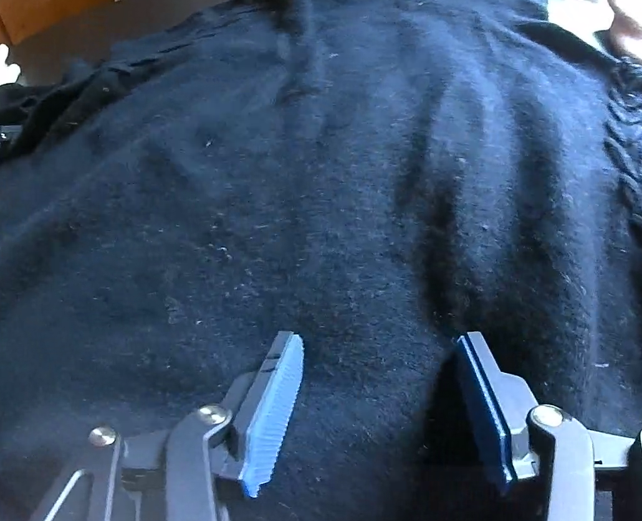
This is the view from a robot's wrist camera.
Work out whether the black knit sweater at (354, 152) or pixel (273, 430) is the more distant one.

the black knit sweater at (354, 152)

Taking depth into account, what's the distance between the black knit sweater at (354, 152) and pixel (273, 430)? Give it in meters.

0.135 metres

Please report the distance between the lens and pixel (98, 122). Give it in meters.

0.242 metres

